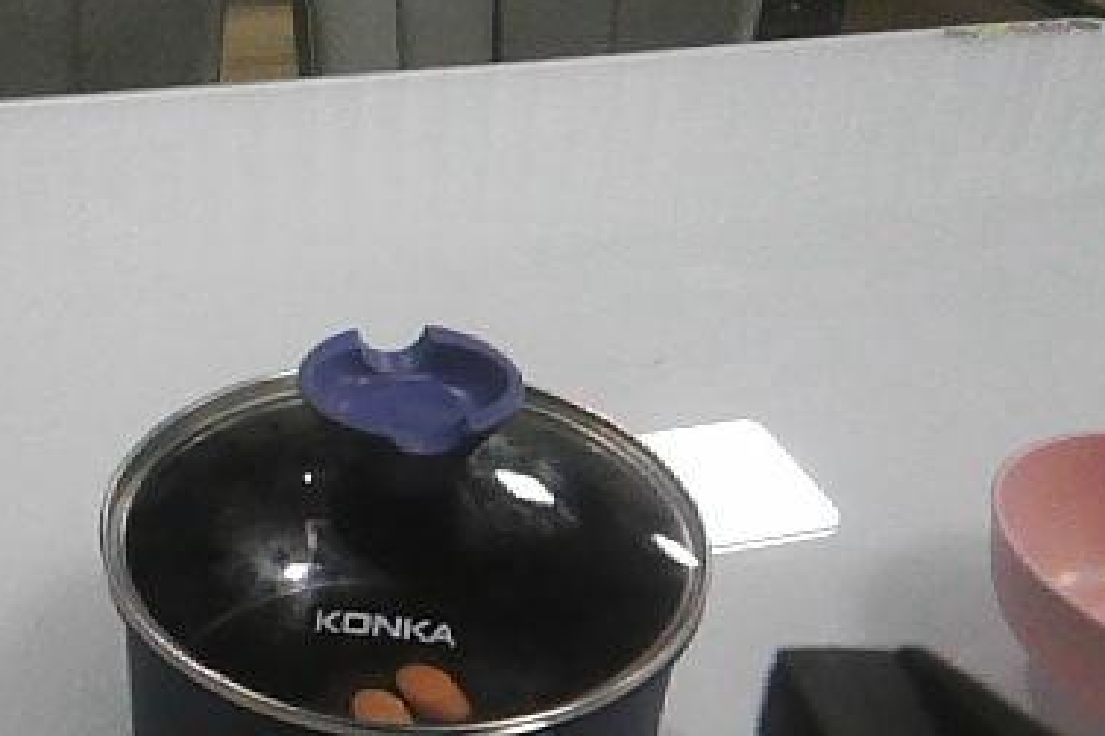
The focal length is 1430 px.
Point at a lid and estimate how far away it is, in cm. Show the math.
Location: (449, 514)
Endpoints: (104, 535), (701, 535)
Span in pixels = 701 - 104 = 597 px
Physical span ~ 17.0 cm
Distance from the camera = focal length * physical span / span in pixels = 1430 * 17.0 / 597 = 40.7 cm
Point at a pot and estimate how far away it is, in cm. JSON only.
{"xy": [429, 655], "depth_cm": 35.1}
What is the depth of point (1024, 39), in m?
1.071
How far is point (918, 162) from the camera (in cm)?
86.8
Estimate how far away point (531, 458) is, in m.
0.429
